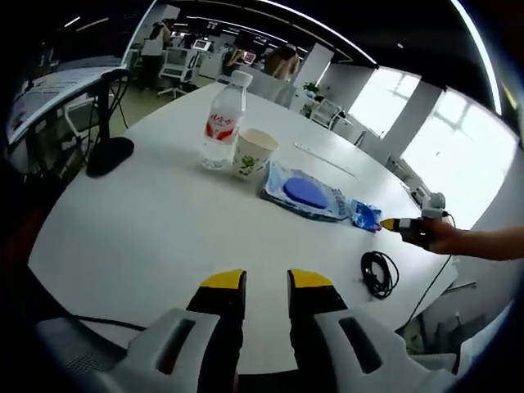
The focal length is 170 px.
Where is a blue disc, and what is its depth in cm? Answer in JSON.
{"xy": [300, 190], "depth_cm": 35.2}
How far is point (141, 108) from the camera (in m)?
1.694
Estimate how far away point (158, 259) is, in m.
0.157
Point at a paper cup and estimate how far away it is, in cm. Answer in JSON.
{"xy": [257, 145], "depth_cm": 26.1}
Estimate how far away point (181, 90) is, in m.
2.239
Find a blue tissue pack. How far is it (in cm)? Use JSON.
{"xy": [281, 176], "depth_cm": 35.8}
